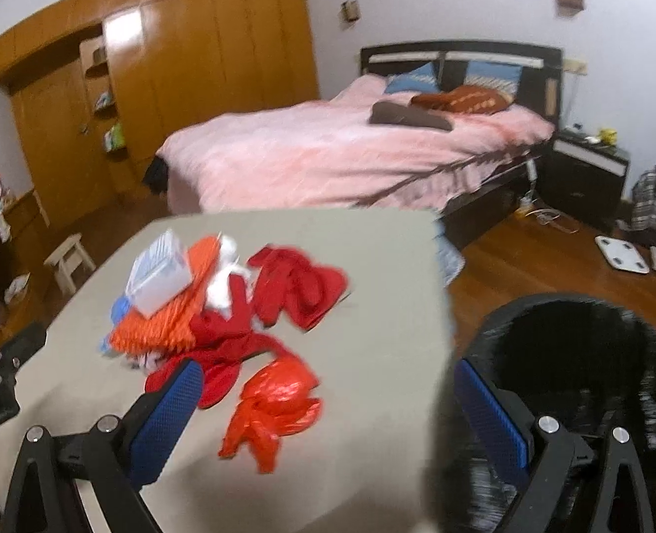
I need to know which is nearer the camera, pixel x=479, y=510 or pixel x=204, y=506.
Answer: pixel x=479, y=510
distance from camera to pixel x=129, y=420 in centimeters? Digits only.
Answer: 6.3
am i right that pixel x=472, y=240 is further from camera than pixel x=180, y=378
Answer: yes
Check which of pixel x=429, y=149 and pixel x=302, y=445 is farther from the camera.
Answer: pixel x=429, y=149
